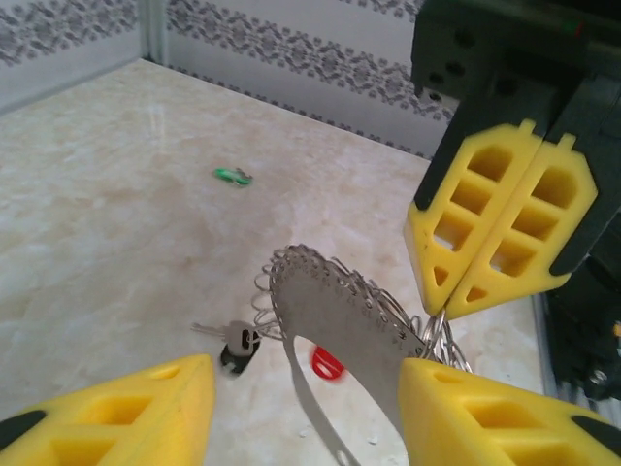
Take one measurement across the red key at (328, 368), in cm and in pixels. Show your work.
Physical size ≈ 3.0 cm
Edges: (312, 355), (340, 378)
Size in pixels = √((340 - 312)² + (378 - 355)²) = 36 px
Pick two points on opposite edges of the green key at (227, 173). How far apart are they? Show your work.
Physical size ≈ 4.9 cm
Edges: (214, 170), (250, 180)
Size in pixels = √((250 - 214)² + (180 - 170)²) = 37 px
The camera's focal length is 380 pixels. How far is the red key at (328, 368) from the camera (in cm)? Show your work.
Distance = focal length × physical size / size in pixels = 380 × 3.0 / 36 = 31.7 cm
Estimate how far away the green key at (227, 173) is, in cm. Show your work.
Distance = focal length × physical size / size in pixels = 380 × 4.9 / 37 = 50.3 cm
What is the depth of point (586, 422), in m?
0.06
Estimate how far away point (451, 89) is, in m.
0.14
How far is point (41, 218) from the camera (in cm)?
38.6
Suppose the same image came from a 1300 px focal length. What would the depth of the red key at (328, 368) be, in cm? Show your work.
Distance = focal length × physical size / size in pixels = 1300 × 3.0 / 36 = 108.3 cm
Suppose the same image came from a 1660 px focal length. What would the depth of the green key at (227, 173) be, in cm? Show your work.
Distance = focal length × physical size / size in pixels = 1660 × 4.9 / 37 = 219.8 cm
